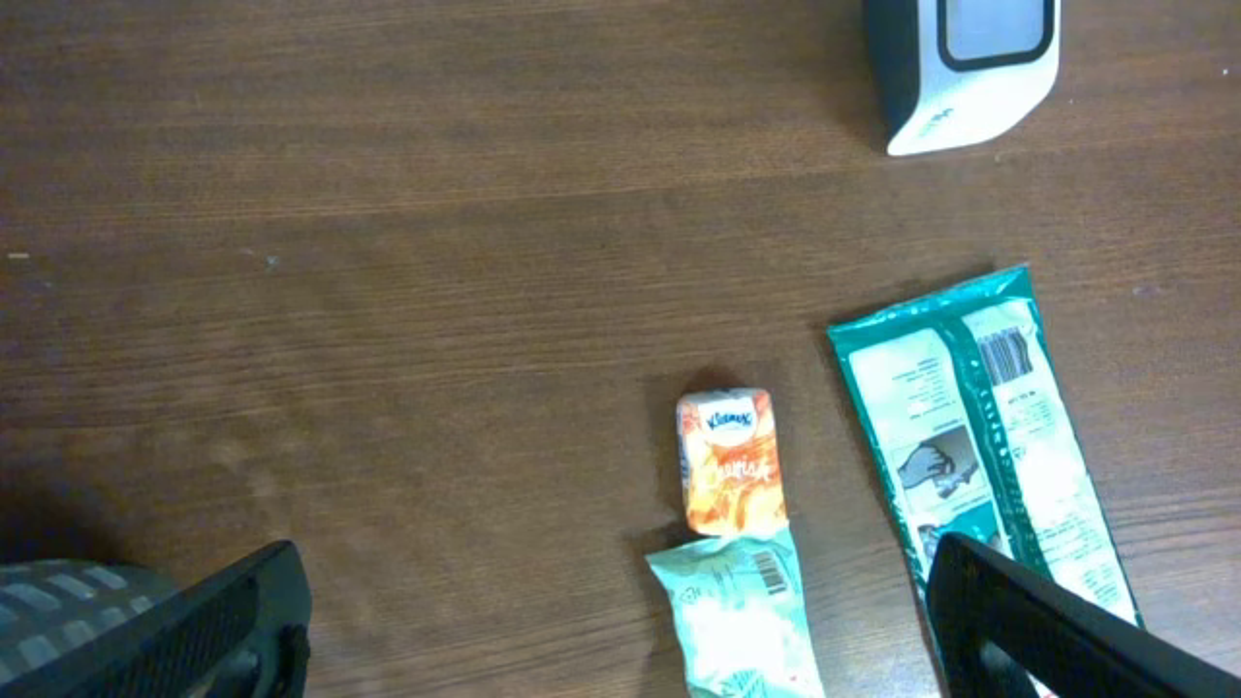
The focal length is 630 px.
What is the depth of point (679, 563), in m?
0.342
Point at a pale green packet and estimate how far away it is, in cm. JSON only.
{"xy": [730, 578], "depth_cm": 33.5}
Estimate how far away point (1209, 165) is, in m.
0.442
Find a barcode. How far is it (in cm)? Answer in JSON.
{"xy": [1005, 349], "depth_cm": 38.8}
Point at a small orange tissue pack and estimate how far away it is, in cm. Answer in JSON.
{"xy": [726, 419], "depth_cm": 34.8}
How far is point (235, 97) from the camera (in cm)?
35.7
